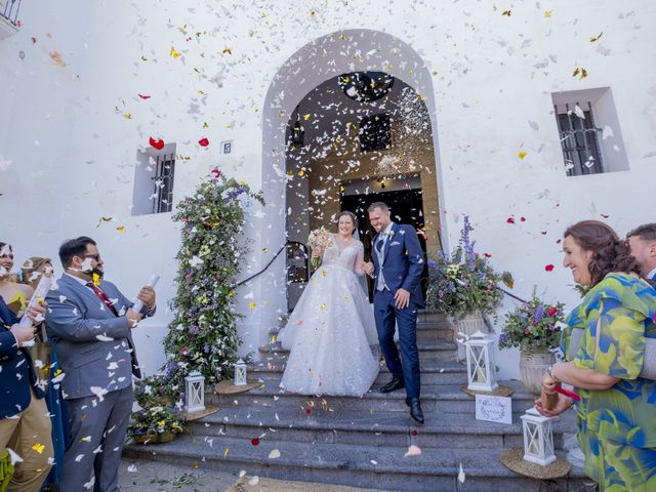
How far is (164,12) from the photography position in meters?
5.71

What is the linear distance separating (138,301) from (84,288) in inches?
14.7

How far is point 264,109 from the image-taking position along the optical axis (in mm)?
5027

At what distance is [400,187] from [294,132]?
97.4 inches

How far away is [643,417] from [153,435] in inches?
130

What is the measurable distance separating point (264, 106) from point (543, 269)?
406cm

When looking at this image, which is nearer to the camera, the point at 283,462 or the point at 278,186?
the point at 283,462

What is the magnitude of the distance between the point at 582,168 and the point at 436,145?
1767 millimetres

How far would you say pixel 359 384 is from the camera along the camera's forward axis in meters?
3.01

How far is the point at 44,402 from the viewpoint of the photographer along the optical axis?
2193mm

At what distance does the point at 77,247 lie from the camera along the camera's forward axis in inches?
92.3

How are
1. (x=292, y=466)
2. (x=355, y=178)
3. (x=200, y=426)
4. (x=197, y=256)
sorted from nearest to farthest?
1. (x=292, y=466)
2. (x=200, y=426)
3. (x=197, y=256)
4. (x=355, y=178)

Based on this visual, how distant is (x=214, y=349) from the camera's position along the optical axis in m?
3.97

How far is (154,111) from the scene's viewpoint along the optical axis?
5434 mm

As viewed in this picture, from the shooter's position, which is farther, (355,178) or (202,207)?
(355,178)

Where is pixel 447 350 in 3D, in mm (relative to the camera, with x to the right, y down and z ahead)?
(1229, 1071, 3701)

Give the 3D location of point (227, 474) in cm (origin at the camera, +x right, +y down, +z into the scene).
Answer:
(-77, 174, 275)

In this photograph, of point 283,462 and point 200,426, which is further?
point 200,426

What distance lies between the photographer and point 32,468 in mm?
2070

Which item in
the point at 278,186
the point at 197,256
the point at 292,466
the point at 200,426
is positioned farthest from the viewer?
the point at 278,186

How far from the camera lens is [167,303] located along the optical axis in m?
4.82

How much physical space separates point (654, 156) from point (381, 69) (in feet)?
11.3

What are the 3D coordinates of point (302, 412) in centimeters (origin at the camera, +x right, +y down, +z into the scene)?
(-22, 147, 318)
